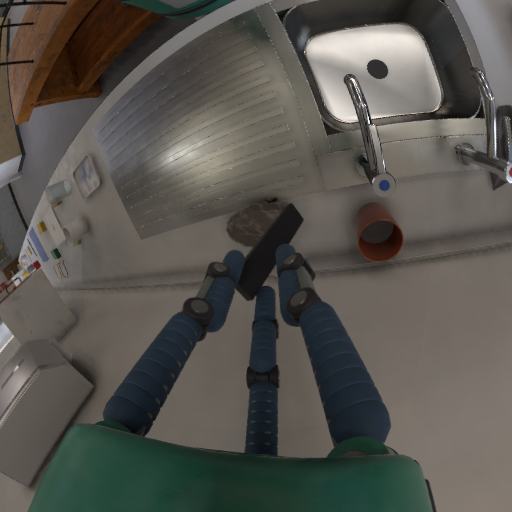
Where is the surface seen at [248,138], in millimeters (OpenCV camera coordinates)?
(-14, -223, 381)

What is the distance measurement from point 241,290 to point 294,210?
0.12 meters

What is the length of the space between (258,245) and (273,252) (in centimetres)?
1.8

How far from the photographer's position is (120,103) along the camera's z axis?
15.78 inches

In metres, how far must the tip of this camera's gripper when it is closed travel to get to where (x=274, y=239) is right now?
0.05

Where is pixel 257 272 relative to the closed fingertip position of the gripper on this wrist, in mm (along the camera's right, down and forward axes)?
(-3, -2, 18)

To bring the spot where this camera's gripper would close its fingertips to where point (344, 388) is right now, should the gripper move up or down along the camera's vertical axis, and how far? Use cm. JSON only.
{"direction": "down", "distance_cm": 1.8}

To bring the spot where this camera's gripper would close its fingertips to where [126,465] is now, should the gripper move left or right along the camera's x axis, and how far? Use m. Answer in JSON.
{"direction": "left", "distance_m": 0.021}

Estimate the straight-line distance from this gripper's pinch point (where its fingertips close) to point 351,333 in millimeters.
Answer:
210

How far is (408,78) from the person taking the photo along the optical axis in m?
0.30

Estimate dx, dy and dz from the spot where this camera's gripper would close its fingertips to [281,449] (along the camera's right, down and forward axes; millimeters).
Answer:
(24, 202, 14)

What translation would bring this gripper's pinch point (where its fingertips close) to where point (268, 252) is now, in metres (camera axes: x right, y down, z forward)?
(0.007, -0.018, 0.032)

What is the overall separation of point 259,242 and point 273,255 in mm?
18

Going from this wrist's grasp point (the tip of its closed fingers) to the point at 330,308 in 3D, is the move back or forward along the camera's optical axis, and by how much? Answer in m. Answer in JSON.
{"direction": "back", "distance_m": 0.085}

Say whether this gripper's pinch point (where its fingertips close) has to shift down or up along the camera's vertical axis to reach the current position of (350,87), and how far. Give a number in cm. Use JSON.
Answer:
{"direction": "up", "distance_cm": 22.6}

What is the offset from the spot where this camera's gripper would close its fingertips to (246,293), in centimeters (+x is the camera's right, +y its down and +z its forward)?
(-1.2, 1.4, 0.5)

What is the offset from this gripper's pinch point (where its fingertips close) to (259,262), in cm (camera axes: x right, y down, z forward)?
(-0.1, -1.0, 2.2)

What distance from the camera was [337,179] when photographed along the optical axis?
373 millimetres

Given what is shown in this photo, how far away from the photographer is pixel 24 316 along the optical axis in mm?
458

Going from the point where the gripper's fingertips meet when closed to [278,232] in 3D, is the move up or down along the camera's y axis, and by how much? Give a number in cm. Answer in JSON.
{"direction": "up", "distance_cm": 3.8}
